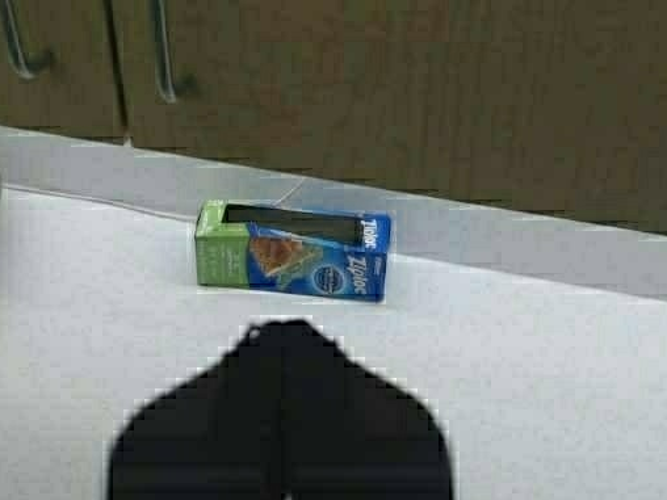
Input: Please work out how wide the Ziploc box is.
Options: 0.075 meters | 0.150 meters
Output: 0.075 meters
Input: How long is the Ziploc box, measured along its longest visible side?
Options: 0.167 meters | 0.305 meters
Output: 0.167 meters
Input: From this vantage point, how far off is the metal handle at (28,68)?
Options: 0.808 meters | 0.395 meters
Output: 0.395 meters
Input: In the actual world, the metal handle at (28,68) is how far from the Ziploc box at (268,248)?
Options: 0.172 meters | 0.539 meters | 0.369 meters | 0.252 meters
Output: 0.369 meters
